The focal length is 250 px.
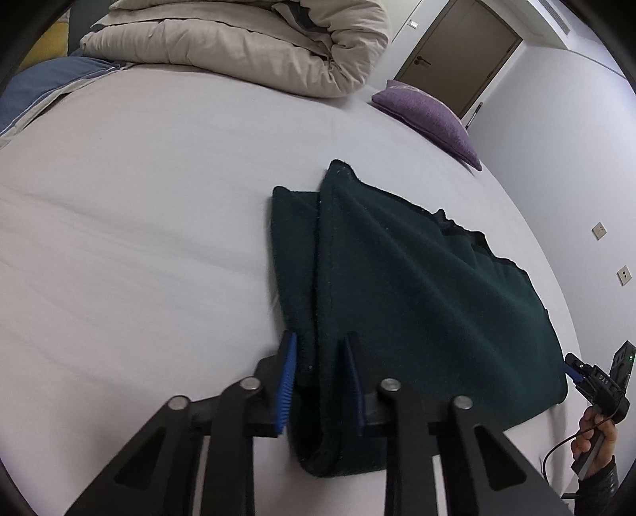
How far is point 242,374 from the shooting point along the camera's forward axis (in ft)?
0.392

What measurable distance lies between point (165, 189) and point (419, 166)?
1.415 ft

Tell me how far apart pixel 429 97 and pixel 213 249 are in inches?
33.68

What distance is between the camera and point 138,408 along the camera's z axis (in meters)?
0.085

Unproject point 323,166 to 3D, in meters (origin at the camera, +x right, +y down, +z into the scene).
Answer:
(0.007, -0.127, 0.264)

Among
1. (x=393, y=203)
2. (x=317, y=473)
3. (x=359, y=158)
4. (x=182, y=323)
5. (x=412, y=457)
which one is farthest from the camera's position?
(x=359, y=158)

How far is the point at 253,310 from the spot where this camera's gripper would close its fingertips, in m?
0.042

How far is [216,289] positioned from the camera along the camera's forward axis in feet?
0.458

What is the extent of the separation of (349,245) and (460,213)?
0.326 meters

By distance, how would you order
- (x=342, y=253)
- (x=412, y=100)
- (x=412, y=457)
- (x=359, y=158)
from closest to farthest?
(x=412, y=457) < (x=342, y=253) < (x=359, y=158) < (x=412, y=100)

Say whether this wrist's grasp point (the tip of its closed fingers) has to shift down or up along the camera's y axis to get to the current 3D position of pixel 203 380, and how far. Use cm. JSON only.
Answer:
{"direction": "down", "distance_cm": 2.0}

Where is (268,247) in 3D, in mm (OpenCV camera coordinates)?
(-35, -20, 171)

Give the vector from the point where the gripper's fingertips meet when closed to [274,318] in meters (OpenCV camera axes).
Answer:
(-0.026, -0.009, 0.014)

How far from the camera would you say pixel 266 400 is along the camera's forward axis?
7.3cm

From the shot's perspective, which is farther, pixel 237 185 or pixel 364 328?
pixel 237 185

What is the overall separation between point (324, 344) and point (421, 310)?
0.274 ft

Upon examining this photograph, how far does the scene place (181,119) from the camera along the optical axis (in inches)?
8.67

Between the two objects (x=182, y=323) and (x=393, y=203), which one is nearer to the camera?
(x=182, y=323)

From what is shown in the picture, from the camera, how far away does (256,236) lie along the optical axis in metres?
0.173

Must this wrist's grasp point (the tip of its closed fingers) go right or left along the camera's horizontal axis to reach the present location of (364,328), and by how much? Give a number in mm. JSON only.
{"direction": "right", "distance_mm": 29}

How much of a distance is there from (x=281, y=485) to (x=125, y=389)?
9.5 cm

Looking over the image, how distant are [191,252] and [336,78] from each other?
1.442ft

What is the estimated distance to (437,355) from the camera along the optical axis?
15.5 centimetres

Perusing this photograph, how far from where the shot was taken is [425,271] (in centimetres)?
19.3

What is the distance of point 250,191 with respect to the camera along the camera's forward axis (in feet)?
0.637

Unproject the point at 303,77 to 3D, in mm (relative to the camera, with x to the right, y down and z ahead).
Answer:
(-27, -383, 356)
